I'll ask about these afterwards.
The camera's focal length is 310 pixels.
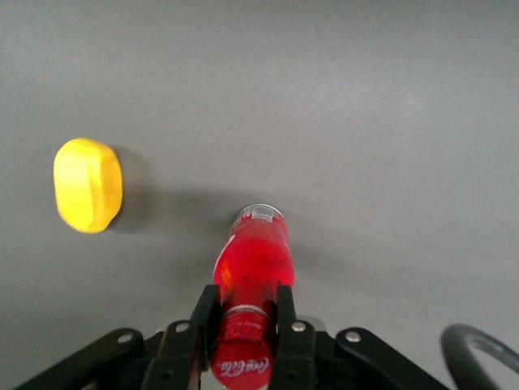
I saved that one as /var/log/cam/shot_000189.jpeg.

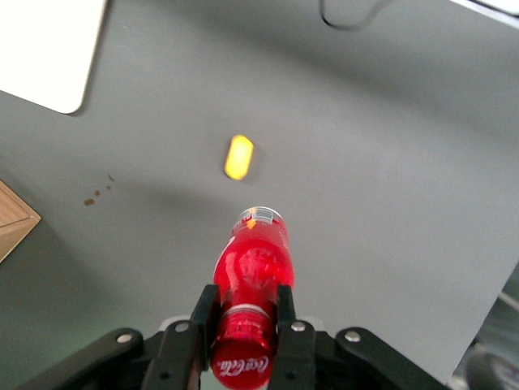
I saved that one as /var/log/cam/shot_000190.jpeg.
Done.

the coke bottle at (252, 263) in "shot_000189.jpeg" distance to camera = 16.5 centimetres
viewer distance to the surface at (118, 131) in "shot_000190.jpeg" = 61.2 centimetres
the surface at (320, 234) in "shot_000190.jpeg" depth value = 64.3 centimetres
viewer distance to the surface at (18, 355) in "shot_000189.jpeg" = 32.0 centimetres
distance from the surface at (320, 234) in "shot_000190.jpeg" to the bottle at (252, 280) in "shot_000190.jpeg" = 51.1 centimetres
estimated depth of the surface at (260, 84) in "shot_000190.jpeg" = 58.8 centimetres
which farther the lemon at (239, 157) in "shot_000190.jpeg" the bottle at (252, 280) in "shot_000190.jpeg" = the lemon
